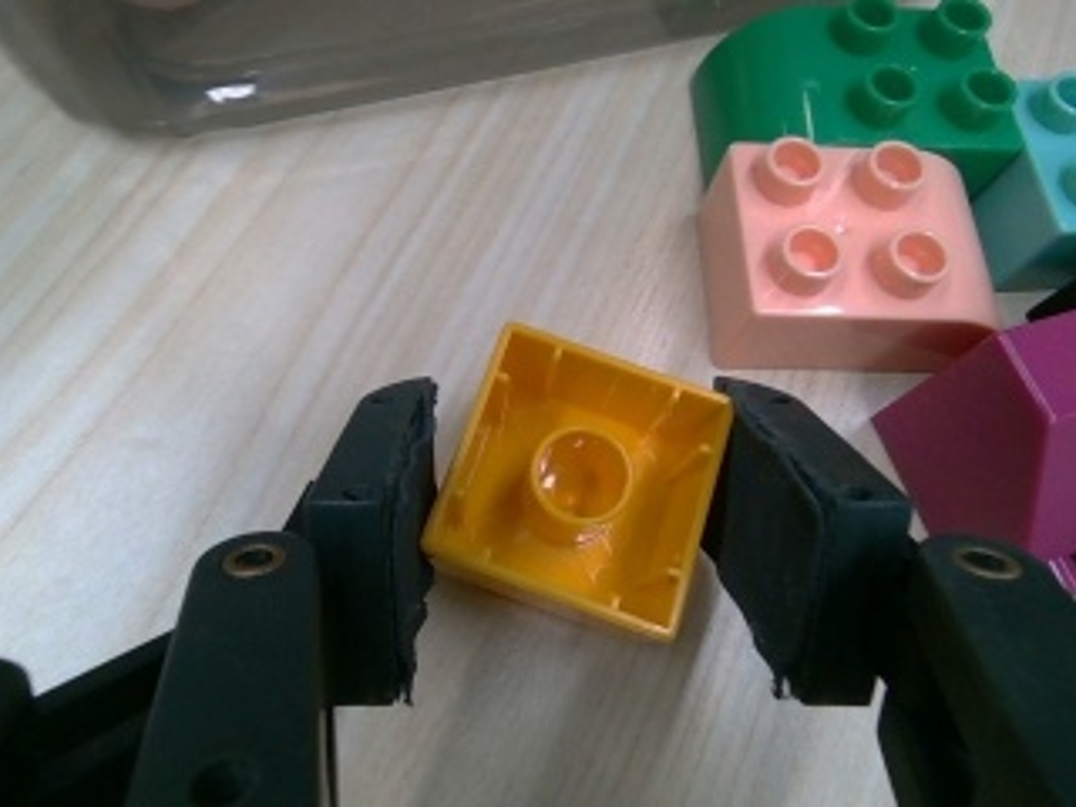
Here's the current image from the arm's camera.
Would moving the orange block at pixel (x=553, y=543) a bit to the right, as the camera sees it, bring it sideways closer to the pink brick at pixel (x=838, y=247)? Yes.
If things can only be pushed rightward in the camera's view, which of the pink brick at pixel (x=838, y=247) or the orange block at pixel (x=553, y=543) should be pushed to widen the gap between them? The pink brick.
